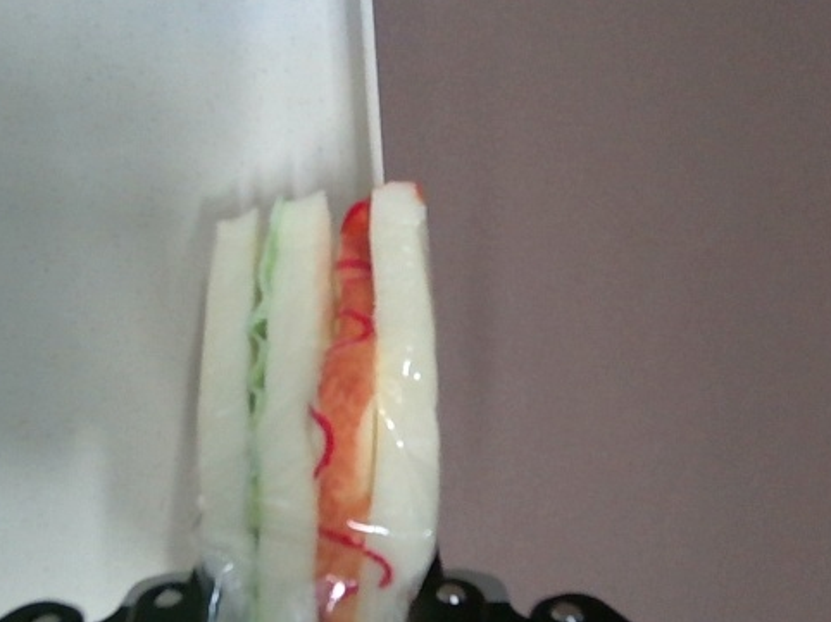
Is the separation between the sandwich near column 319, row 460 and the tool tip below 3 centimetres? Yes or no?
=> no
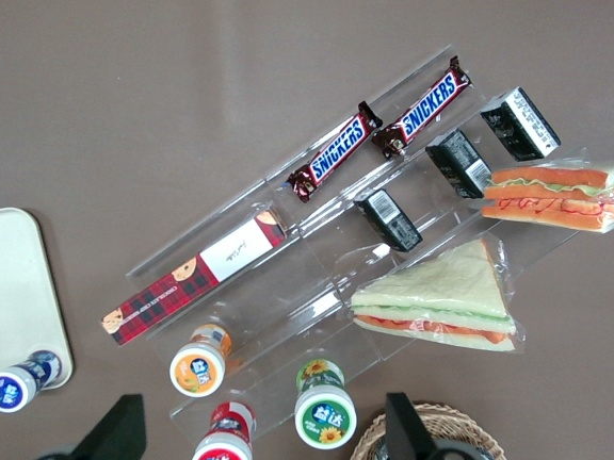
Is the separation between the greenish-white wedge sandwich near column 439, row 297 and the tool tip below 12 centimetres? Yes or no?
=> no
